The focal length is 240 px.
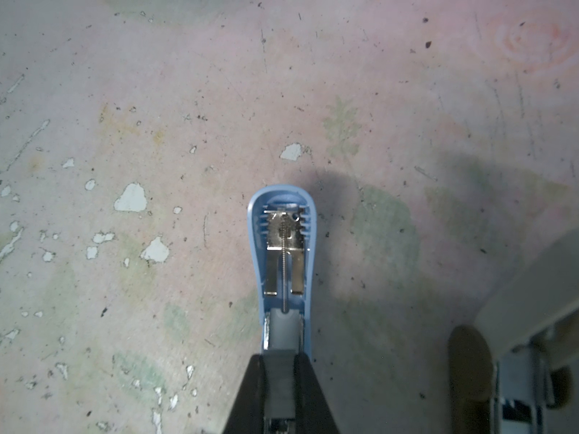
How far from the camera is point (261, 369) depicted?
3.27 inches

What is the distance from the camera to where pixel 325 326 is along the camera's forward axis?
122 mm

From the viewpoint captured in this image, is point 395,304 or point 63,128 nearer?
point 395,304

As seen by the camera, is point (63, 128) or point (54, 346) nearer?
point (54, 346)

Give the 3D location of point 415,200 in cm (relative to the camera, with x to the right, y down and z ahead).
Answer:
(6.5, -0.8, 13.1)

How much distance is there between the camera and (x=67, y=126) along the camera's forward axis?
0.160 m

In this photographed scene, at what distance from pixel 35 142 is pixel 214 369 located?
0.609ft

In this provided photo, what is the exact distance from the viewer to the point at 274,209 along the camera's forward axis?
4.27 inches

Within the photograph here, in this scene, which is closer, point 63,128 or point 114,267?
point 114,267

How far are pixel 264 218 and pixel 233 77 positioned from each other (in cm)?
9.8

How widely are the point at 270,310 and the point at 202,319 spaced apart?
44 millimetres

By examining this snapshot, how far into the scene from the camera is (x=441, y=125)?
13.8 cm

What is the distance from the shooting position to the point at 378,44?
15.1 centimetres

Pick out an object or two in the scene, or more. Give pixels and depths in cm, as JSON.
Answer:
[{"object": "blue stapler", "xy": [282, 248], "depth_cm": 11.0}]

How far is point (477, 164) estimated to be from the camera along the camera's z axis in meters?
0.132

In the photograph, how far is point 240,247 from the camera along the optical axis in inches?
5.25

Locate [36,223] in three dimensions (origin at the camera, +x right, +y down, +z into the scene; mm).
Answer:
(-162, 4, 147)

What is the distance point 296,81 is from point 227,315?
133 mm
